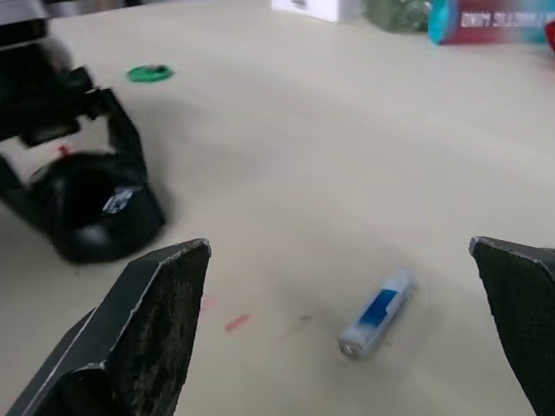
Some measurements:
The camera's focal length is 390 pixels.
Looking from the camera, should the label 'the blue-ended battery at 366,329 is on the right of the green disc' be rejected? no
In pixel coordinates, is x of the green disc minus x of the blue-ended battery at 366,329 positive or negative? negative
